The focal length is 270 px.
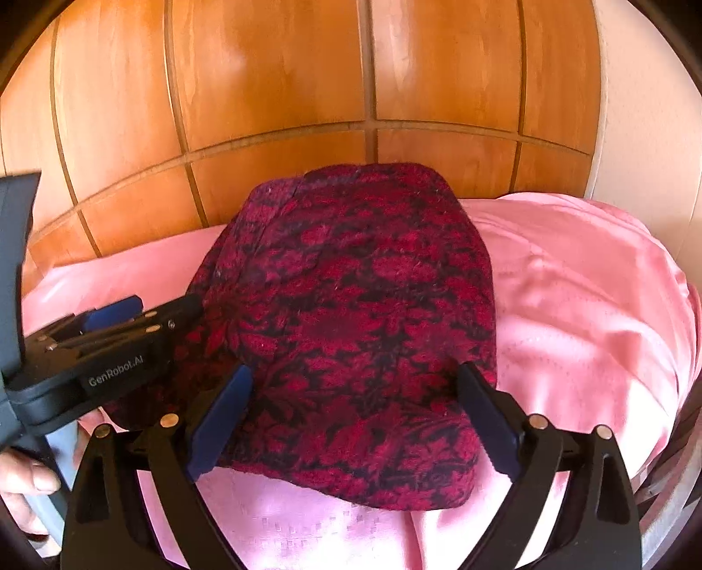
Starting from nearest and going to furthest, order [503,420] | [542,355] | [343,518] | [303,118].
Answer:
[503,420], [343,518], [542,355], [303,118]

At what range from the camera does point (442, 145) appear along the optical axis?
49.4 cm

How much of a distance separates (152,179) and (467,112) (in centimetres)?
72.0

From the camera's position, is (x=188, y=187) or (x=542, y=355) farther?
(x=188, y=187)

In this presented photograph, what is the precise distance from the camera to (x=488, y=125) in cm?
45.6

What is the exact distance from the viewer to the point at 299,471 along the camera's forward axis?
99 mm

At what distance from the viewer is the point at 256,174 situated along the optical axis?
52.1 centimetres

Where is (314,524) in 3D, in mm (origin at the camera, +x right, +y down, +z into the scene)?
(-23, 151, 128)

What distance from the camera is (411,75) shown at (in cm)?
37.8

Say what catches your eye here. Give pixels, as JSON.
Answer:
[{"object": "pink sheet", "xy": [584, 307]}, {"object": "folded dark-red floral knit garment", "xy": [351, 316]}]

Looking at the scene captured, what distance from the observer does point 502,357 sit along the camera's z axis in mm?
208

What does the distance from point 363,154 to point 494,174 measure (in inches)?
12.99

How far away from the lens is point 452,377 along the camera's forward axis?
4.82 inches

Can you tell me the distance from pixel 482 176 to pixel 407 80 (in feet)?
0.971

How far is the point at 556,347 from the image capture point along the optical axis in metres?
0.198

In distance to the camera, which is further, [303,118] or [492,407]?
[303,118]

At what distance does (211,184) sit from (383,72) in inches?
16.96

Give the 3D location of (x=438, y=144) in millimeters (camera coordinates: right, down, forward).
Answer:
(188, -318, 492)
